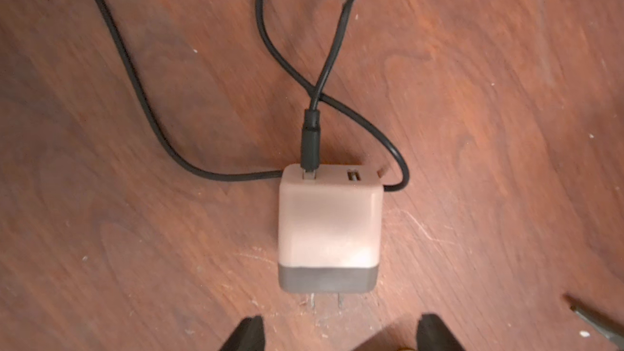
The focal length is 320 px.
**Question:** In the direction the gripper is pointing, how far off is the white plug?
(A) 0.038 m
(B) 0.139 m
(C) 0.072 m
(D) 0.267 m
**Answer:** A

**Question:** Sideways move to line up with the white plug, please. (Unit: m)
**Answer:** Left 0.006 m.

